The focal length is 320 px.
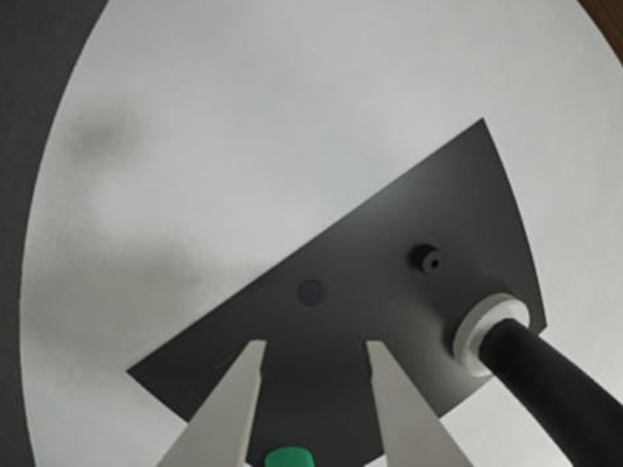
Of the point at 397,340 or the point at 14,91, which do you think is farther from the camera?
the point at 14,91

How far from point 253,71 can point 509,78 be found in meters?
0.218

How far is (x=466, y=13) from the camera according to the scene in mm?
205

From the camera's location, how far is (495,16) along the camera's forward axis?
0.209 meters

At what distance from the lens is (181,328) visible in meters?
0.229

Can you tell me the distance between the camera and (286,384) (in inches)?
10.16

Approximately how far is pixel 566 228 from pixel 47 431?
0.632 meters

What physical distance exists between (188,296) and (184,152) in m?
0.103

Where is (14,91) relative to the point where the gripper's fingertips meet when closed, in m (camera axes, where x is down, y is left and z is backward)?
(-0.633, 1.226, -0.700)

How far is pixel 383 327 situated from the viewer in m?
0.260

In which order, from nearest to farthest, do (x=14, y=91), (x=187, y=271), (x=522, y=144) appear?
(x=187, y=271)
(x=522, y=144)
(x=14, y=91)

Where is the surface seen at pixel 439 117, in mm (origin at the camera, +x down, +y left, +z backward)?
(-89, -98, -224)

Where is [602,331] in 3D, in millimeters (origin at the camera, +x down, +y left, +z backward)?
(164, -486, -365)

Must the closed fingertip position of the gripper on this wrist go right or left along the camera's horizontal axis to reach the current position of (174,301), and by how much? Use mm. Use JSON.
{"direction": "left", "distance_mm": 104}

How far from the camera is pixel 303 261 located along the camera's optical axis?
0.232m

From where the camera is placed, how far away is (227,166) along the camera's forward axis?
0.678 feet

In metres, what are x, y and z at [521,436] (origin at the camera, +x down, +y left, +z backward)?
(0.343, -0.352, -0.387)

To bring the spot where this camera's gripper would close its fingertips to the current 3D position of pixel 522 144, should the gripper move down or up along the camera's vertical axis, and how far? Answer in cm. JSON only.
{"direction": "up", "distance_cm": 13.1}

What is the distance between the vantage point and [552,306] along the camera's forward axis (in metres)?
0.308

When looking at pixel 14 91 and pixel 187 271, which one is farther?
pixel 14 91

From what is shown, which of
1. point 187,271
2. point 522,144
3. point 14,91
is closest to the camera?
point 187,271

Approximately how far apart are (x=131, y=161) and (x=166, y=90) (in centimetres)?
5.4

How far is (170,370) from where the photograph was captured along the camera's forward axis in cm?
23.5

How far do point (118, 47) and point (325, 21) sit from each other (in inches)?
5.73

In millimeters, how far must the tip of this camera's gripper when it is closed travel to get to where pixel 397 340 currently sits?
156

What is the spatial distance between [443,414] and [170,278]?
0.324m

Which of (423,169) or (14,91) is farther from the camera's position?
(14,91)
